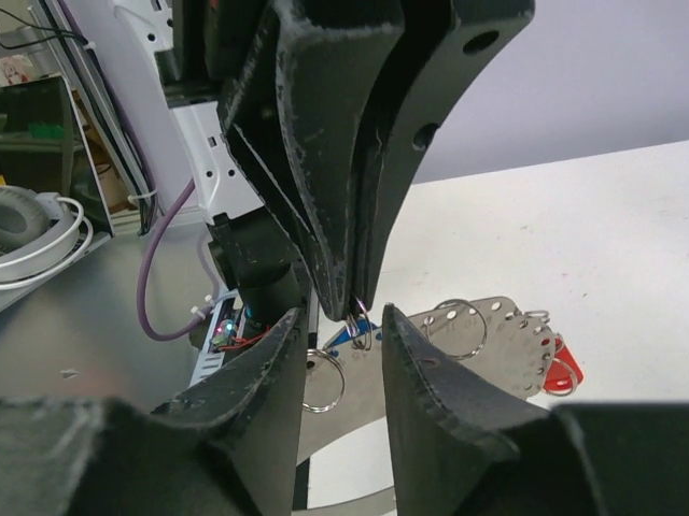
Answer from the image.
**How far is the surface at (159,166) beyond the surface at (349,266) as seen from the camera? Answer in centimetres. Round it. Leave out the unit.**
59

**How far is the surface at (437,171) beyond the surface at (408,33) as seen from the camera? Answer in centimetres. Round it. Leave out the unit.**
69

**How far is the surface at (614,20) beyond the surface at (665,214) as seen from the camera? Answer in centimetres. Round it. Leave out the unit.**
10

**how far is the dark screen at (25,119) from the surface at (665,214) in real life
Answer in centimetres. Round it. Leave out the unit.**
91

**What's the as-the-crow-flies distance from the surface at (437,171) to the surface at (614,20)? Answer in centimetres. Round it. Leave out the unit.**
32

